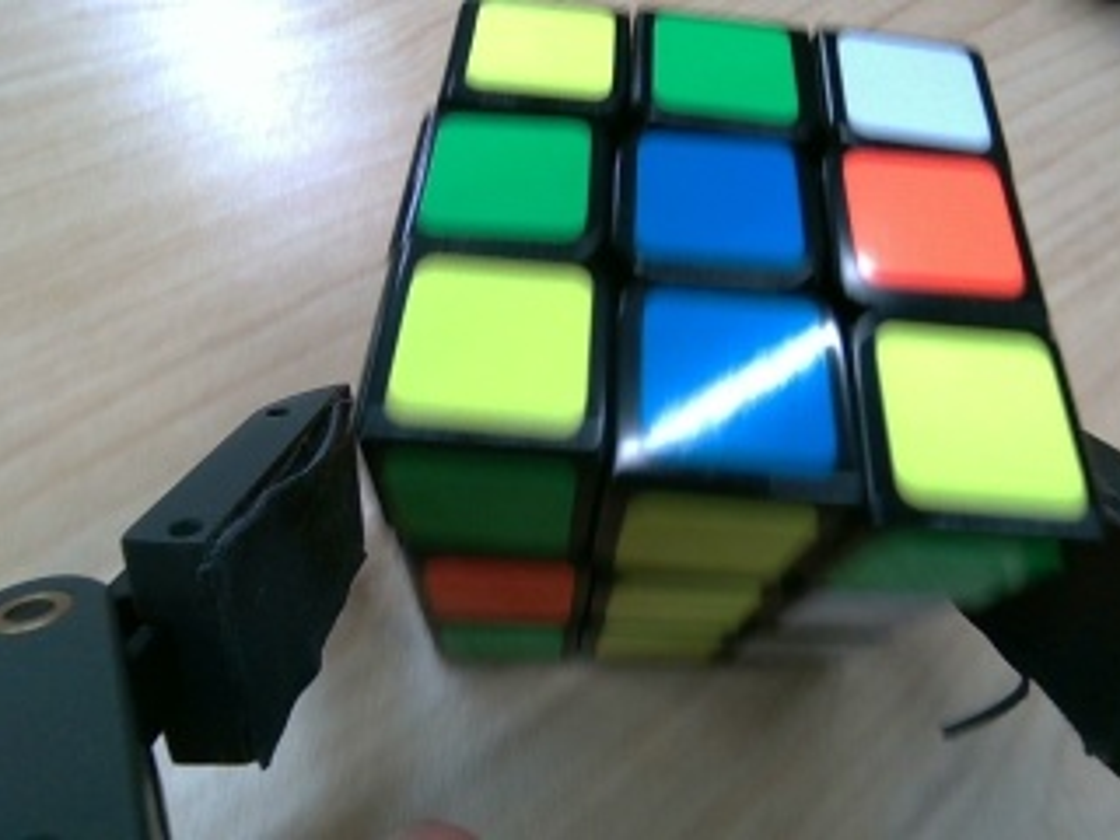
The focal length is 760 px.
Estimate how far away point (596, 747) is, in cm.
9.8
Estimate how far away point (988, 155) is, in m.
0.071
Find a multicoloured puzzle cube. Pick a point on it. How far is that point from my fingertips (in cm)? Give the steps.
Where the fingertips would meet: pixel (635, 463), depth ≈ 11.2 cm
Multicoloured puzzle cube: pixel (719, 414), depth ≈ 5.7 cm
Ahead = object depth − fingertip depth = 5.7 − 11.2 = -5.5 cm
Right of the fingertips ≈ 0.1 cm
Down from the fingertips ≈ -0.7 cm
Distance = √(ahead² + right² + down²) = √((-5.5)² + 0.1² + (-0.7)²) = 5.5 cm
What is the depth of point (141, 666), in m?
0.061
